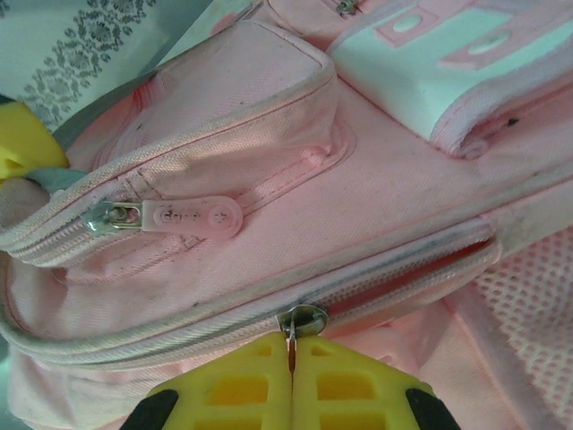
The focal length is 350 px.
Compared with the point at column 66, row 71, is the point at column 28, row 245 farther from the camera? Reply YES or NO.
NO
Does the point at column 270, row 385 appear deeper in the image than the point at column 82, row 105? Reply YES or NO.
NO
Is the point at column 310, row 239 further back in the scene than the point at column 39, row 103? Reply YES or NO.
NO
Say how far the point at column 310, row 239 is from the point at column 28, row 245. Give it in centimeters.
9.9 centimeters
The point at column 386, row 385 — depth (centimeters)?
6.5 centimeters
